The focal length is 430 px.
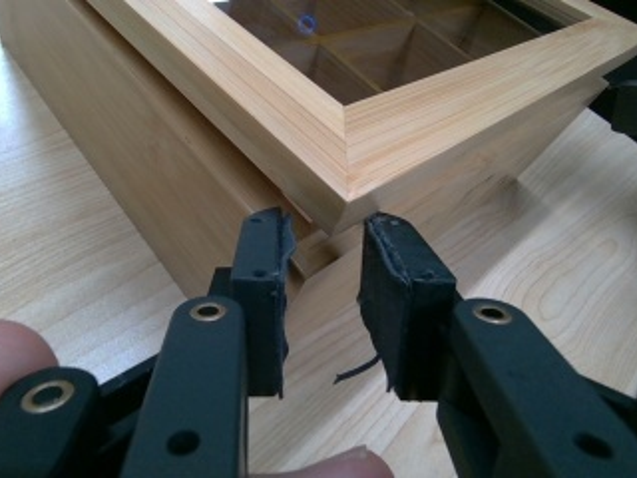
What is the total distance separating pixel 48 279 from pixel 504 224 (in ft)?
0.788

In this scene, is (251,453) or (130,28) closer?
(130,28)

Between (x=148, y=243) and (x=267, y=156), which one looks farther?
(x=148, y=243)

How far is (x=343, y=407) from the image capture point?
16.6cm

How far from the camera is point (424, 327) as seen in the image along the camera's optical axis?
7.6 cm

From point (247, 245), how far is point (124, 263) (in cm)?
11.2

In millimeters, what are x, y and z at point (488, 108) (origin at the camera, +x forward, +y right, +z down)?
(120, 45, -35)

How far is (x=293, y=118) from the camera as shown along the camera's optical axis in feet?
0.306

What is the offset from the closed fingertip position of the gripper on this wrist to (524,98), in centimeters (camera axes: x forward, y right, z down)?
(1.9, 6.1, -4.9)

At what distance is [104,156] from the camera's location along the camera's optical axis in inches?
6.87

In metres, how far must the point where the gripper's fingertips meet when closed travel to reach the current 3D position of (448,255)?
0.138

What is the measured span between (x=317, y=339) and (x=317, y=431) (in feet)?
0.117

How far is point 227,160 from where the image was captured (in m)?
0.108

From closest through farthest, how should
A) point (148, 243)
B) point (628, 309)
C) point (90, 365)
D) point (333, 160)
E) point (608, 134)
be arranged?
point (333, 160)
point (90, 365)
point (148, 243)
point (628, 309)
point (608, 134)

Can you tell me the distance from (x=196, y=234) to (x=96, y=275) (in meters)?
0.058

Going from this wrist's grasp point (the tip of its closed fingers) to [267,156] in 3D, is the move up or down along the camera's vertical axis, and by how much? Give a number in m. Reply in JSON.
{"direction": "up", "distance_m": 0.025}

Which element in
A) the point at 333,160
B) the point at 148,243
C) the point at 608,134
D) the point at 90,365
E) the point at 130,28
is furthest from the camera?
the point at 608,134

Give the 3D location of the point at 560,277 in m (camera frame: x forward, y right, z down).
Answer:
(0.252, 0.134, 0.022)

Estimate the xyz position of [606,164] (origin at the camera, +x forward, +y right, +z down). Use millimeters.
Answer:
(352, 221, -58)

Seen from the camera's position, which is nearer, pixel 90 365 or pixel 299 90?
pixel 299 90

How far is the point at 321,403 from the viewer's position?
16.4cm

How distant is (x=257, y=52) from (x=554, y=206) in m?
0.253

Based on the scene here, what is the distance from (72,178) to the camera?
18.5cm

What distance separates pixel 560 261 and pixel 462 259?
0.069m

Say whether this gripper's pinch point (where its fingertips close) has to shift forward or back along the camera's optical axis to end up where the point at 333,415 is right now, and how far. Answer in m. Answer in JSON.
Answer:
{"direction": "forward", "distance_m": 0.049}

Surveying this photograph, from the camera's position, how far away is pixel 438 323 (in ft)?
0.248

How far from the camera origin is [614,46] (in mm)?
194
